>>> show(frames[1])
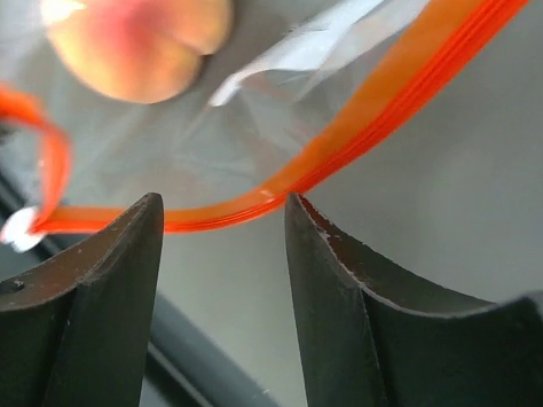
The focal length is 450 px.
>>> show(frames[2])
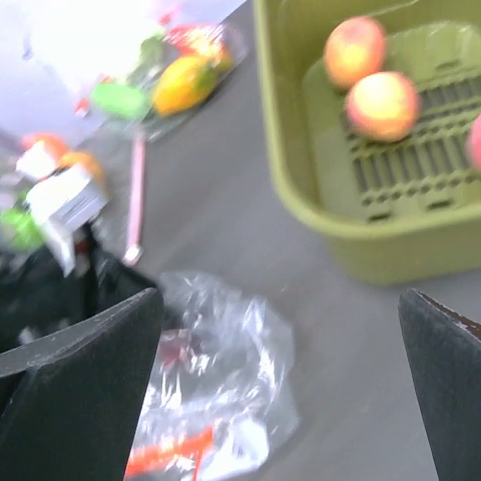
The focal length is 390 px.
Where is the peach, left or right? right
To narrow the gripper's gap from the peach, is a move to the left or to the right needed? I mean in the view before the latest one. left
